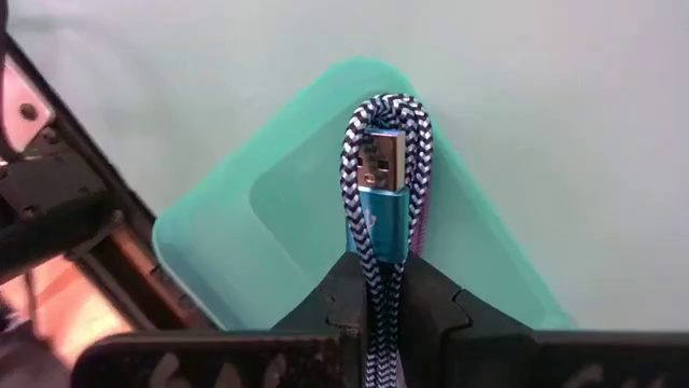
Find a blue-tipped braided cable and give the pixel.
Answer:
[384,183]

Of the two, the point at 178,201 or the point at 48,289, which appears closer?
the point at 178,201

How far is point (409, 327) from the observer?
0.075 m

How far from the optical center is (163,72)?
19.2 cm

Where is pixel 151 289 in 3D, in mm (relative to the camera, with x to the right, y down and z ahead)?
(-139, 65, 245)

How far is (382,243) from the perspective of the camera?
8.6cm

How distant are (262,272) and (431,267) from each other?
0.163m

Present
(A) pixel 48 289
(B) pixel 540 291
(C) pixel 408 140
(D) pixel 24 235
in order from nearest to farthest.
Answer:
1. (C) pixel 408 140
2. (D) pixel 24 235
3. (B) pixel 540 291
4. (A) pixel 48 289

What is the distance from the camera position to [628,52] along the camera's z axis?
0.498 feet

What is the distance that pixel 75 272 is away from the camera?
0.255 meters

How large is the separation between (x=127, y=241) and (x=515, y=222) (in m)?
0.249

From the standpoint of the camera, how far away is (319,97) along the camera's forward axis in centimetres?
18.2

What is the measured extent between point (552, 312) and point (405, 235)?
166 millimetres

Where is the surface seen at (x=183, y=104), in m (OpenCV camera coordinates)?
(-0.093, -0.053, 0.196)

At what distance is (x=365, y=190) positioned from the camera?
0.085m

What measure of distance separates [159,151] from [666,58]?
261mm

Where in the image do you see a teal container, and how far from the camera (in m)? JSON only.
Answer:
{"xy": [270, 217], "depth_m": 0.211}

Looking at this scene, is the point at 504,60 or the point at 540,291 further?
the point at 540,291

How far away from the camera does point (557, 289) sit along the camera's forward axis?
19.6 cm
